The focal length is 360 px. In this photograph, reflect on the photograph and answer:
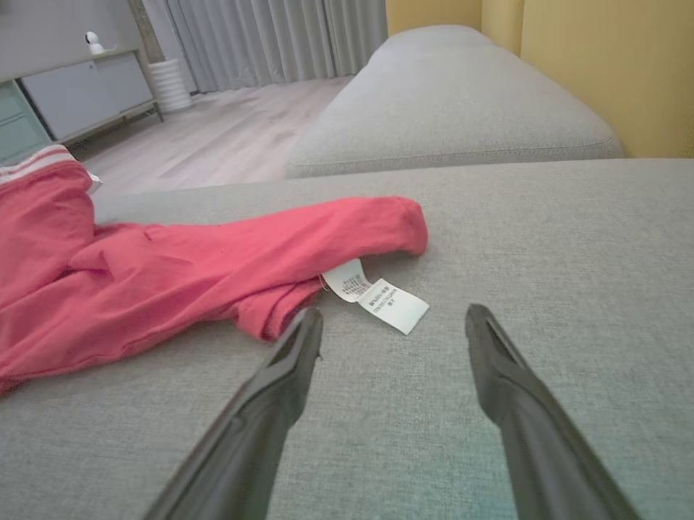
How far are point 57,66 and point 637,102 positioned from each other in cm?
269.2

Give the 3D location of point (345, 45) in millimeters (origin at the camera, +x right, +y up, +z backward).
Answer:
(-6, 1938, -3378)

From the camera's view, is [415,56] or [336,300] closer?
[336,300]

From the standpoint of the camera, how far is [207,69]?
373.8 centimetres

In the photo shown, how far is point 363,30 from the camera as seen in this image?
3.277 metres

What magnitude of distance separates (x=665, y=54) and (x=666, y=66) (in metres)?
0.017

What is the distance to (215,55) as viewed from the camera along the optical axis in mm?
3651

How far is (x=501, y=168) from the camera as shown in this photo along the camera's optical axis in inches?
14.19

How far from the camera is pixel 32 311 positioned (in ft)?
0.756

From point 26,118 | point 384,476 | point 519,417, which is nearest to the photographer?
point 519,417

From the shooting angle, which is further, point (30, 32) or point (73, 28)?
point (73, 28)

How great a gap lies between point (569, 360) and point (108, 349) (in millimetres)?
238

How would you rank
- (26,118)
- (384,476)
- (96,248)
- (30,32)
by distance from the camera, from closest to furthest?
1. (384,476)
2. (96,248)
3. (26,118)
4. (30,32)

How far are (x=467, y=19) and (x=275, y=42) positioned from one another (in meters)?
1.907

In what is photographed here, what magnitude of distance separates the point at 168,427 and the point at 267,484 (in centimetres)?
12.8

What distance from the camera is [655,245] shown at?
0.210m

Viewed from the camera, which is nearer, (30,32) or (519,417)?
(519,417)

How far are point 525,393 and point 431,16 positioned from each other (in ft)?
9.299

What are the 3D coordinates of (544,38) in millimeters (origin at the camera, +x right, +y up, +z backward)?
(553, 624, -974)

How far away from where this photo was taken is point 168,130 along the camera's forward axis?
263.6 cm

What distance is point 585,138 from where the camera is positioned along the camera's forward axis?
49.7 cm

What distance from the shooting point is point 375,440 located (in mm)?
145

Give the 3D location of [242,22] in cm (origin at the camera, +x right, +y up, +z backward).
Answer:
(-92.7, 213.0, -344.5)
